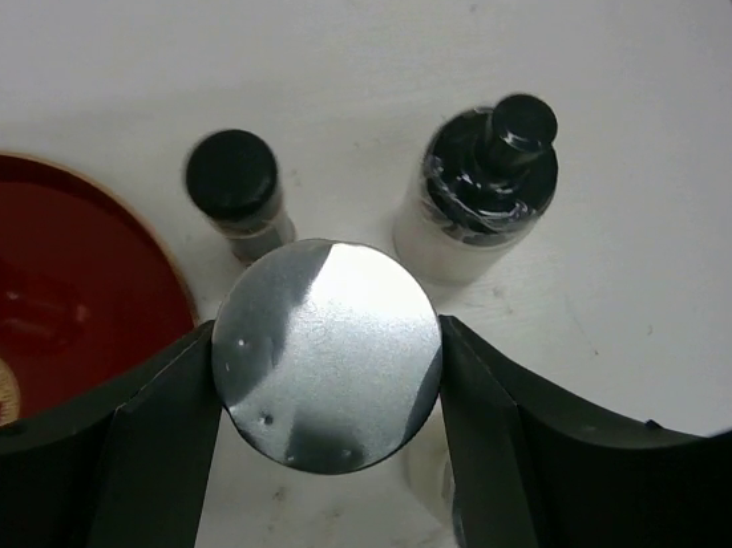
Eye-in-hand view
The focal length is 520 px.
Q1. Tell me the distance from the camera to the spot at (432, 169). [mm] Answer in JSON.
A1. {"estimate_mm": 222}

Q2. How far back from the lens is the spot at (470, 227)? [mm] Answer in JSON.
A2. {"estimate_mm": 221}

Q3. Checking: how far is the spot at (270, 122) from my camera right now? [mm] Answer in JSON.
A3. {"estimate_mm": 342}

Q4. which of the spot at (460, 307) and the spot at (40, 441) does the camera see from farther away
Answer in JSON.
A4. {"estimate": "spot at (460, 307)"}

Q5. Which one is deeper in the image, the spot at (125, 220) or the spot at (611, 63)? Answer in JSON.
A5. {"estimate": "spot at (611, 63)"}

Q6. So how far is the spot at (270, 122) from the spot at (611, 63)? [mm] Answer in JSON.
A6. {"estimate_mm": 241}

